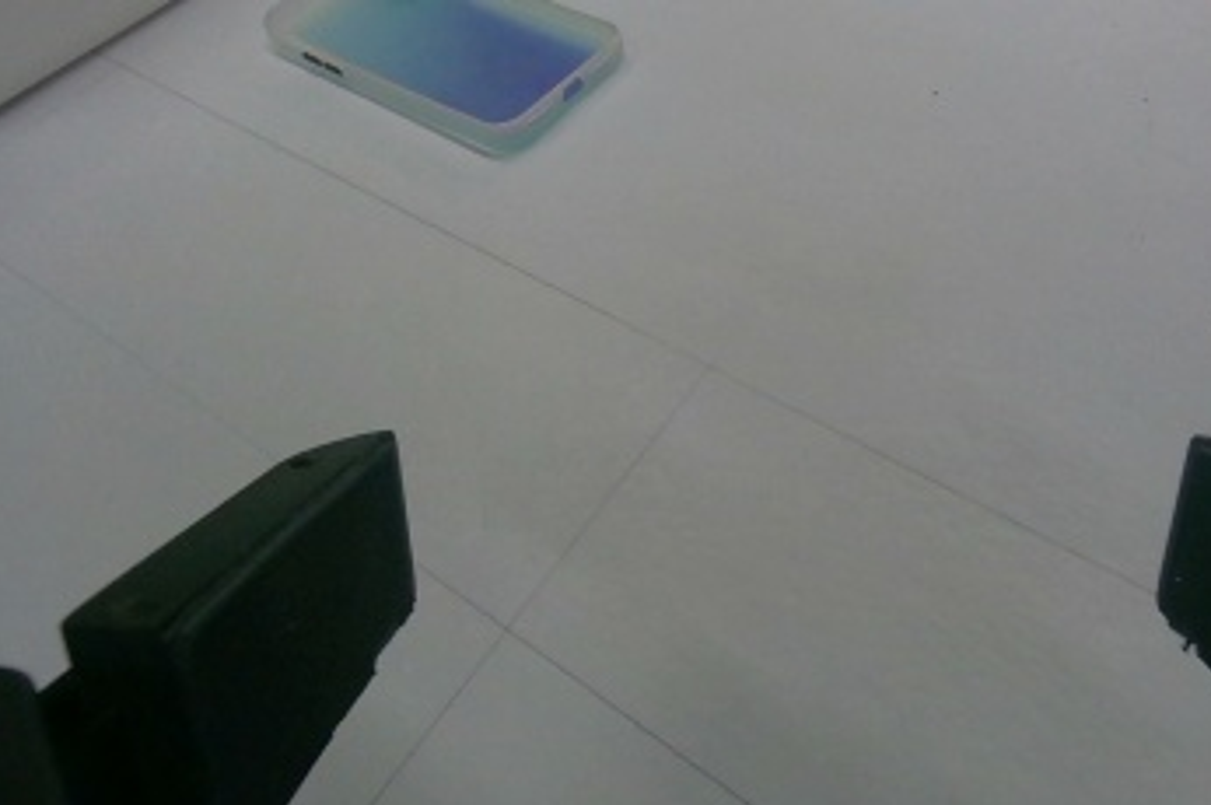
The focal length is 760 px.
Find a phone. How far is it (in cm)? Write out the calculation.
Position in the image: (446, 54)
Edge pixels: (323, 78), (603, 78)
Size in pixels = 603 - 323 = 280 px
Real size ≈ 11.7 cm
Depth = focal length * real size / size in pixels = 760 * 11.7 / 280 = 31.8 cm
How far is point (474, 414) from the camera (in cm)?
22.5
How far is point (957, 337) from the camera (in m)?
0.226
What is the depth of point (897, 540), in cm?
19.7
